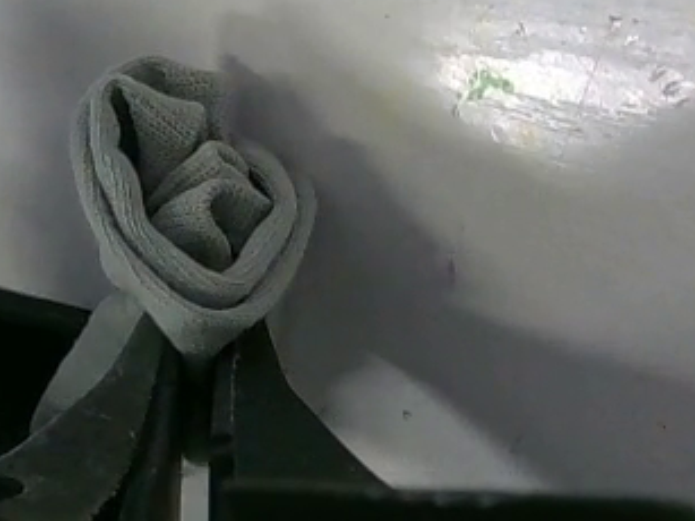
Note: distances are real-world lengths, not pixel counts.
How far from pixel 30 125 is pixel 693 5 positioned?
0.157 meters

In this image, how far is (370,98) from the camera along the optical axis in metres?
0.136

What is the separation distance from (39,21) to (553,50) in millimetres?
125

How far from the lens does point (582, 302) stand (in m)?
0.124

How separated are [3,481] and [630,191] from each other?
0.263 ft

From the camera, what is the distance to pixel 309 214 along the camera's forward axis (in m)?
0.146

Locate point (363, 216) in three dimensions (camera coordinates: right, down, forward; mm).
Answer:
(2, -7, 146)

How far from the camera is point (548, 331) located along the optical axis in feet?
0.425

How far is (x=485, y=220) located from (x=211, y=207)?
4.2cm

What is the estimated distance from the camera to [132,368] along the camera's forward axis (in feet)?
0.355

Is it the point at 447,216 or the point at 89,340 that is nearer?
the point at 447,216

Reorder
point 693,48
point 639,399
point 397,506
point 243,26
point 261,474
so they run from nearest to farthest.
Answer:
point 397,506 < point 261,474 < point 693,48 < point 639,399 < point 243,26

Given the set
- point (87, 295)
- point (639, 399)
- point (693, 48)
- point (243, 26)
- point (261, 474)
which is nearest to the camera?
point (261, 474)

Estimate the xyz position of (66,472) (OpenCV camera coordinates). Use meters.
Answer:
(-0.025, 0.019, 0.077)

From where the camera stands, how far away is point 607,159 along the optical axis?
11.5cm

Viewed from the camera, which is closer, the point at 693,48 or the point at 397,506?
the point at 397,506

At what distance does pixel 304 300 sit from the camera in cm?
16.2

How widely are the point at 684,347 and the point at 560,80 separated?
0.037 m

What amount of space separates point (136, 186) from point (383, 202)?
0.039m

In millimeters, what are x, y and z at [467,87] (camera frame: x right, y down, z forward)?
(16, -24, 124)

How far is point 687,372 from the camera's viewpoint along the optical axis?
0.118m

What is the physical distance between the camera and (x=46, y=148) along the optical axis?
207mm
